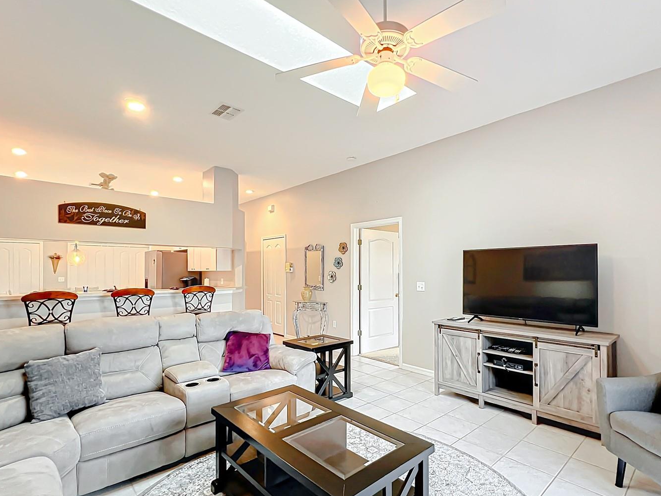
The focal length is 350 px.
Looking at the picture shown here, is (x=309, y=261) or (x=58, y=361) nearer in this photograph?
(x=58, y=361)

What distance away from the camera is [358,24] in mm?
1867

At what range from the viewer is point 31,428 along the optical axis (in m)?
2.19

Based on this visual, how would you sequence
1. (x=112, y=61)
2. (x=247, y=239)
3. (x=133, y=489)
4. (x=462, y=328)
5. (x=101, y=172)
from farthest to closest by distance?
(x=247, y=239)
(x=101, y=172)
(x=462, y=328)
(x=112, y=61)
(x=133, y=489)

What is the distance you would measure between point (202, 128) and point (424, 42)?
3.01 m

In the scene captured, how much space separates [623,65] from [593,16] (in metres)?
0.89

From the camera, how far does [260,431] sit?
1948mm

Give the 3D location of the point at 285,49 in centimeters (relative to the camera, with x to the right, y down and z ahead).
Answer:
(-35, -156, 289)

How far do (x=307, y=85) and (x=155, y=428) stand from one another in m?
2.95

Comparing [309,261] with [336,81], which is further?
[309,261]

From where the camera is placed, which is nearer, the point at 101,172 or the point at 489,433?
the point at 489,433

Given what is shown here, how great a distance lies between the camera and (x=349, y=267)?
231 inches

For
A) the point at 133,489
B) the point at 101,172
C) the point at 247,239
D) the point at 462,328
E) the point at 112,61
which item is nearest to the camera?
the point at 133,489

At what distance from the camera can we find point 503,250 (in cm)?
362

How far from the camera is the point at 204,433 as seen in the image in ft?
8.66

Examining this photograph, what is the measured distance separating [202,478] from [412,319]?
3.25 m

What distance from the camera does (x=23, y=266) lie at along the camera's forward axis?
23.2ft

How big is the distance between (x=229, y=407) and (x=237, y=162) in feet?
13.3

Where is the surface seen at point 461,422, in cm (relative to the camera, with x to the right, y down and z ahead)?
(125, 165, 317)

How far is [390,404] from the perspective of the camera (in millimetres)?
3621

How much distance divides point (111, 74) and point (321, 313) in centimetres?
459

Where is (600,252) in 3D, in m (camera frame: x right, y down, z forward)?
(2.55, 0.05, 3.15)

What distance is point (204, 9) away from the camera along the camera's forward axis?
2.48 m
